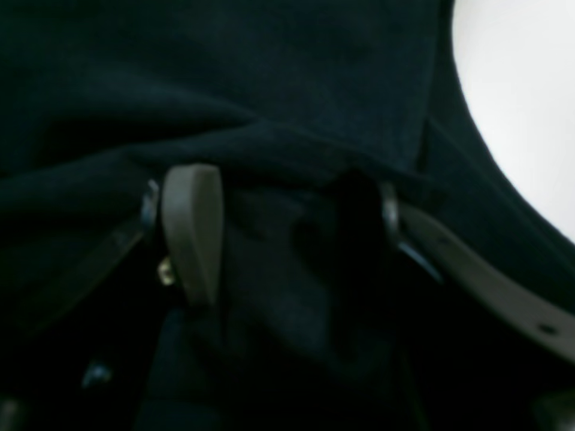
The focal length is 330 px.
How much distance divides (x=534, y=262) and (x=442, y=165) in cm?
4.4

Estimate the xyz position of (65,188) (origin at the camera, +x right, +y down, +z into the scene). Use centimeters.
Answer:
(-7.7, -0.9, 11.2)

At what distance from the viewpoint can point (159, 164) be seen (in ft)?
0.379

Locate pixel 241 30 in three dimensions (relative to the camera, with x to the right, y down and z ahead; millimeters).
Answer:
(-18, -71, 126)

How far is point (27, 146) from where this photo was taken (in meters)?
0.120

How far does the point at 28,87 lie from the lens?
0.122m

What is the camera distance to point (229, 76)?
0.410 ft

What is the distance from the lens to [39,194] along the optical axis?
0.364 feet

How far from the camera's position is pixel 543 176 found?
0.124 m

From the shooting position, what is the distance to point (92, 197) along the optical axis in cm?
11.2

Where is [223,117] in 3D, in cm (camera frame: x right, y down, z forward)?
(-2.4, -3.6, 12.1)

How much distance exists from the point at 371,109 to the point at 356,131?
0.010 m

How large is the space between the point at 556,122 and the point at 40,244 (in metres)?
0.198

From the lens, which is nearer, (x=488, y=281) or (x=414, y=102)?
(x=488, y=281)

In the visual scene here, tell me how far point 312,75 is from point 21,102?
0.363 feet

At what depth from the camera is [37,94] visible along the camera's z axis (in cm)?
12.1

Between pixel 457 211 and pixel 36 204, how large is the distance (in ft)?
0.479

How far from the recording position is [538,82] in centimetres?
13.1

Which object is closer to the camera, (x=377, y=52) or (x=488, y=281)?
(x=488, y=281)

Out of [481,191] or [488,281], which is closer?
[488,281]
